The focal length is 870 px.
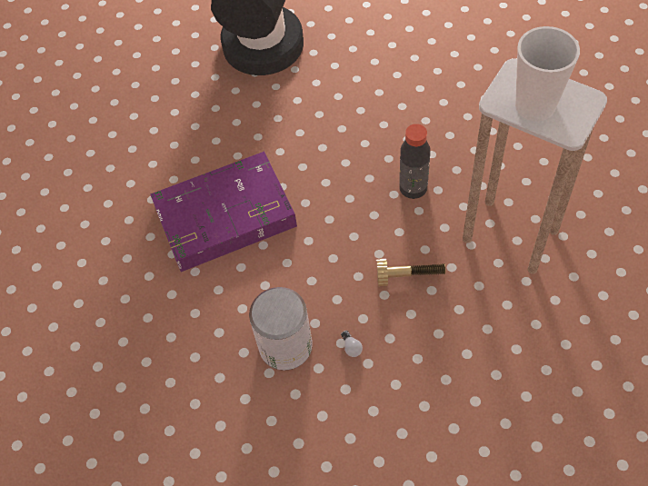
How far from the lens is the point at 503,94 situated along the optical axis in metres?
1.02

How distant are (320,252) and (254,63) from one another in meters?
0.36

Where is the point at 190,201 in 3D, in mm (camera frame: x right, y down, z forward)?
(-199, -62, 1290)

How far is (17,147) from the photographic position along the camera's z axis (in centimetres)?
140.5

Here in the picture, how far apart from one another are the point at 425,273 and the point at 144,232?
1.402 ft

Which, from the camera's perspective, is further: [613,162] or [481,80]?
[481,80]

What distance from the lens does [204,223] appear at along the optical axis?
126.8 cm

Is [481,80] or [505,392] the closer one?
[505,392]

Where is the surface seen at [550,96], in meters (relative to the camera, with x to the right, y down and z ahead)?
(0.249, -0.161, 0.948)

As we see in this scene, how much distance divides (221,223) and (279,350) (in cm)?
24.1

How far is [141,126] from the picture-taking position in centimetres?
141.2

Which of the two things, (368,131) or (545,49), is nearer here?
(545,49)

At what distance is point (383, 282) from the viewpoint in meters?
1.22

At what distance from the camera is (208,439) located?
113.9cm

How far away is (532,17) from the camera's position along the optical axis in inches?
58.47

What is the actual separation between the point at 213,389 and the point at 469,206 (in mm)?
429

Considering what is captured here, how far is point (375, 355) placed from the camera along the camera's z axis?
1185 mm

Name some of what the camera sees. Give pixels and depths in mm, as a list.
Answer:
- can [281, 328]: 1093 mm
- book [224, 211]: 1278 mm
- bulb [351, 344]: 1169 mm
- cup [539, 83]: 927 mm
